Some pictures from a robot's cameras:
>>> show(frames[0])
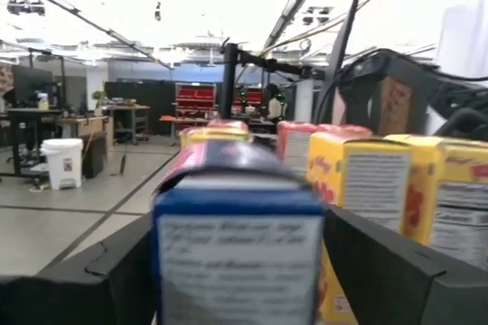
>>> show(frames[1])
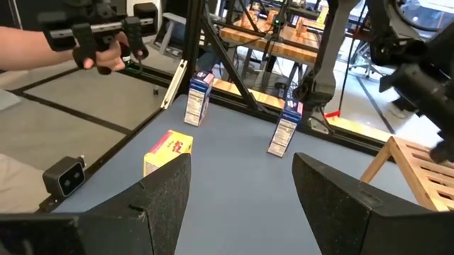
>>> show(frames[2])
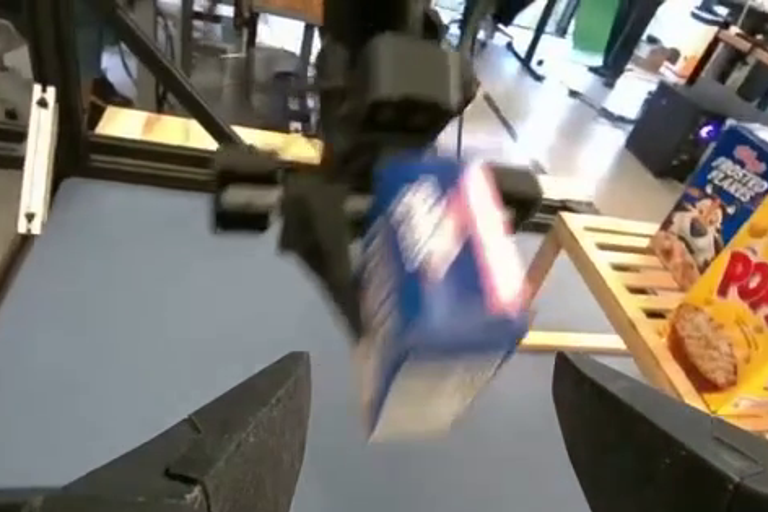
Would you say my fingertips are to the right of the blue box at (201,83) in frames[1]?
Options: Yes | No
Yes
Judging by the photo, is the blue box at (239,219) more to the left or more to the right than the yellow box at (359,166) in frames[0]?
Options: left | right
left
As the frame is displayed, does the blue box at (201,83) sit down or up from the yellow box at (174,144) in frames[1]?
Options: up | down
up
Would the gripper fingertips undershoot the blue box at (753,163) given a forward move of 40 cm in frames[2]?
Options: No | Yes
No
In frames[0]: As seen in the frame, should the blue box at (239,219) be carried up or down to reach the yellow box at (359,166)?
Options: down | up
up
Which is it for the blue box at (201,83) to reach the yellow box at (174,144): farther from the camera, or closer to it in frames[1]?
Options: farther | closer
closer
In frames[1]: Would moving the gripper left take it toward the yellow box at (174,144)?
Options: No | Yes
Yes
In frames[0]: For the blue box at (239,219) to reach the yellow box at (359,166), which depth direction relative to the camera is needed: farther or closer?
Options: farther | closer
farther
